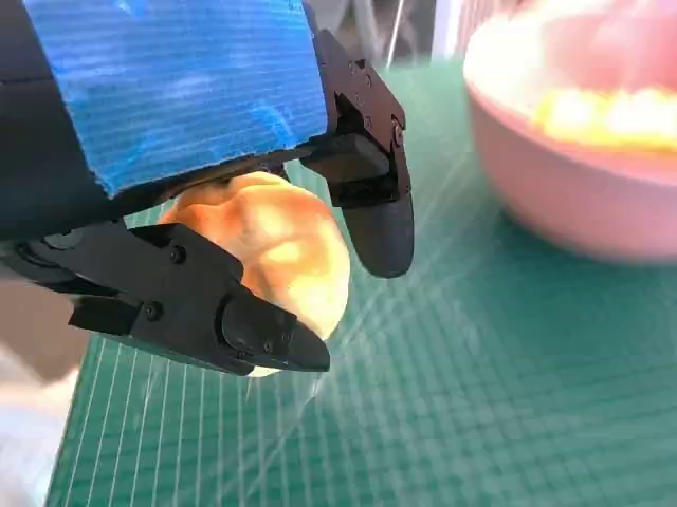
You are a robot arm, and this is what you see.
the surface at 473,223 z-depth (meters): 0.288
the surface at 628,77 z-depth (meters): 0.279
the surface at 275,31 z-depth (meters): 0.066
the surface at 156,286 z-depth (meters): 0.077
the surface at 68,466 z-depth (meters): 0.193
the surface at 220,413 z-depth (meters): 0.206
